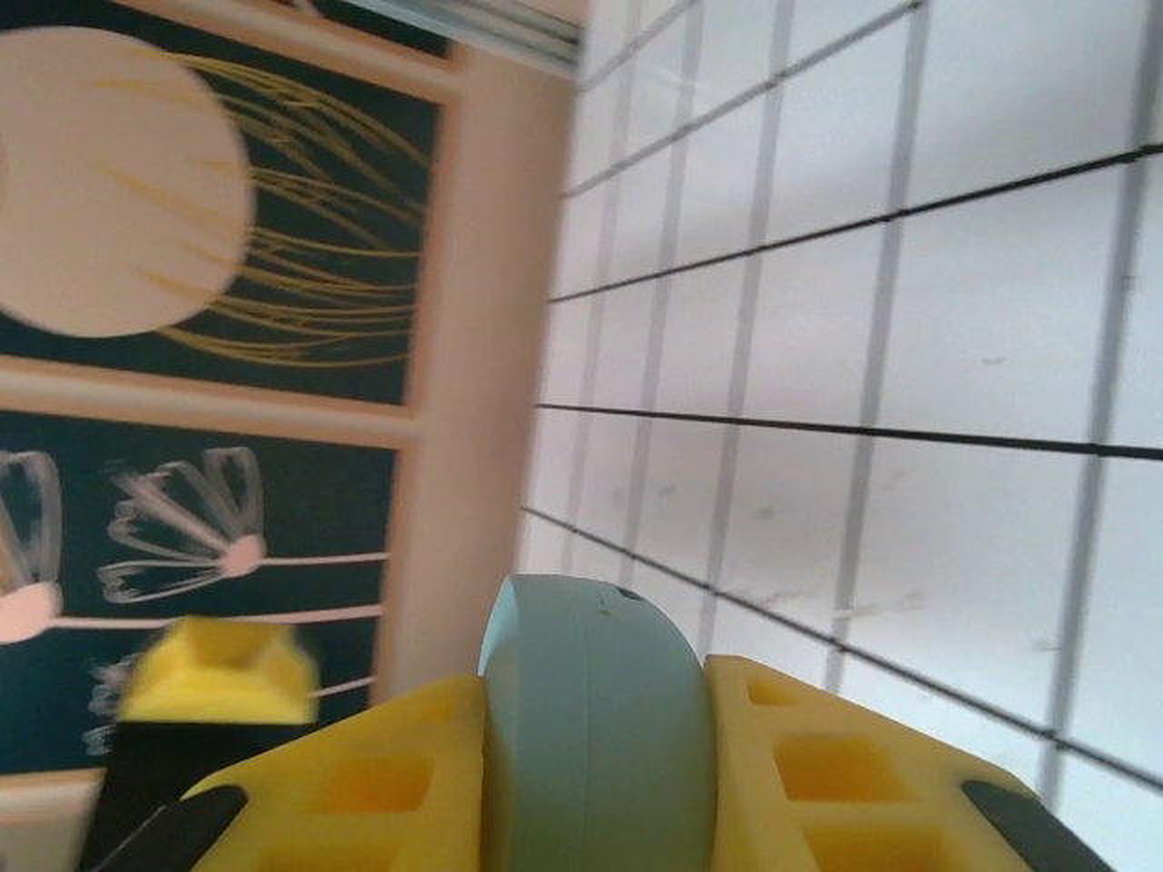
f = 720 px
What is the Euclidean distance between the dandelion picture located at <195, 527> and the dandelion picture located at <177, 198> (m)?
It comes to 0.295 metres.
